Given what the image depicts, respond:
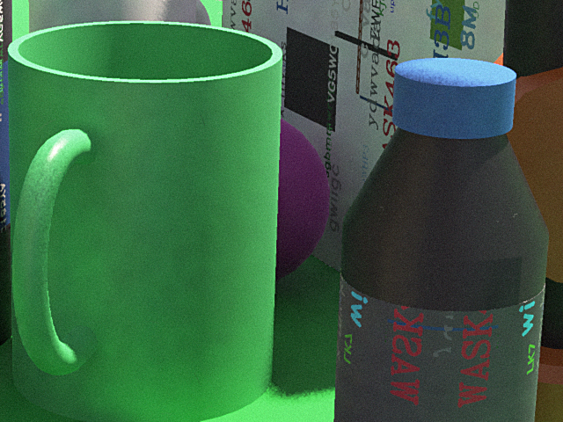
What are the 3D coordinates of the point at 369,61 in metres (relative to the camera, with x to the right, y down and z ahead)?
(0.032, -0.054, 0.649)

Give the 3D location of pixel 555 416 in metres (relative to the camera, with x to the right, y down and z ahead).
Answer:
(0.079, 0.059, 0.517)

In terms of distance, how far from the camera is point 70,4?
0.67 m

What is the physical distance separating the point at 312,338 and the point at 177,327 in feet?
0.30

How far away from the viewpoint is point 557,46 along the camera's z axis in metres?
0.50

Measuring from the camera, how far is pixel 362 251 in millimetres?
442

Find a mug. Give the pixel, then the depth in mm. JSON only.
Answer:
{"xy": [143, 219], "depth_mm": 530}

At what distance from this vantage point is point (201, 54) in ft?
1.95

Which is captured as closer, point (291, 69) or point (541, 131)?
point (541, 131)

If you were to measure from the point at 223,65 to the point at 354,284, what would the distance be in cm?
16.3

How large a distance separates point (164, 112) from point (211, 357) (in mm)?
81

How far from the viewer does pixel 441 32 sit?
0.61 meters

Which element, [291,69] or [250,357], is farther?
[291,69]

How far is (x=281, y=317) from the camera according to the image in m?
0.64

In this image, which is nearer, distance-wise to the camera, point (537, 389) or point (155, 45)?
point (537, 389)

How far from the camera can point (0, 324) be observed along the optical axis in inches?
23.90

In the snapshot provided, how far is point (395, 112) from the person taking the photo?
1.451 feet

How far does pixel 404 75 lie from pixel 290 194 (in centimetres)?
20.3
